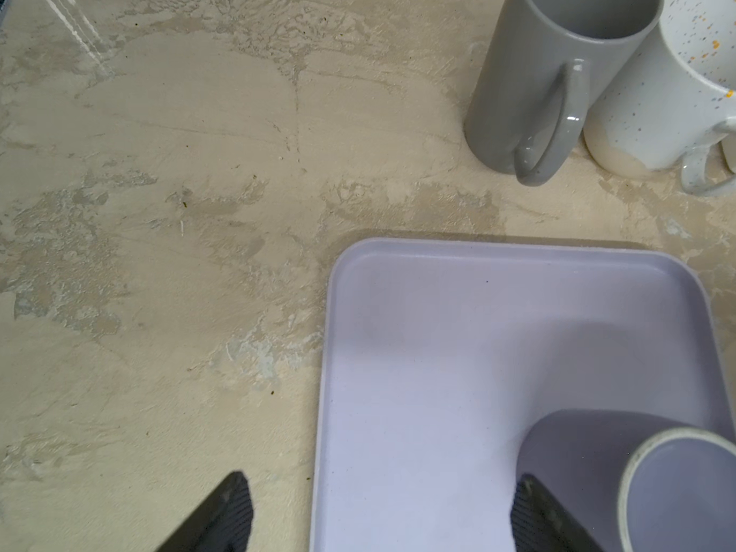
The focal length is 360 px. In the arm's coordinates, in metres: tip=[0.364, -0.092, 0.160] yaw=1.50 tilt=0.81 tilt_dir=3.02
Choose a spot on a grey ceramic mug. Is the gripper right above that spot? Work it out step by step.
Grey ceramic mug: pixel (557, 36)
Going straight down, the gripper lands at: (369, 457)
Error right in the image: about 0.092 m
Error up in the image: about 0.193 m
Image right, in the arm's axes = (cos(yaw), sin(yaw)) = (cos(1.50), sin(1.50)) = (0.071, 0.997)
Image up, in the arm's axes = (-sin(yaw), cos(yaw)) = (-0.997, 0.071)
Move = error right * image right + error up * image up = 0.092 * (0.071, 0.997) + 0.193 * (-0.997, 0.071) = (-0.186, 0.105) m
Target = tip + move = (0.364, -0.092) + (-0.186, 0.105) = (0.178, 0.013) m
Length of the move = sqrt((-0.186)^2 + 0.105^2) = 0.214 m
Lined up (within 0.02 m)? 0.214 >= 0.02, so no
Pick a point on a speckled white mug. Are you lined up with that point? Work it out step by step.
Speckled white mug: pixel (721, 56)
Going straight down, the gripper lands at: (369, 457)
Error right in the image: about 0.245 m
Error up in the image: about 0.246 m
Image right, in the arm's axes = (cos(yaw), sin(yaw)) = (cos(1.50), sin(1.50)) = (0.071, 0.997)
Image up, in the arm's axes = (-sin(yaw), cos(yaw)) = (-0.997, 0.071)
Move = error right * image right + error up * image up = 0.245 * (0.071, 0.997) + 0.246 * (-0.997, 0.071) = (-0.228, 0.262) m
Target = tip + move = (0.364, -0.092) + (-0.228, 0.262) = (0.136, 0.170) m
Length of the move = sqrt((-0.228)^2 + 0.262^2) = 0.347 m
Lined up (within 0.02 m)? 0.347 >= 0.02, so no
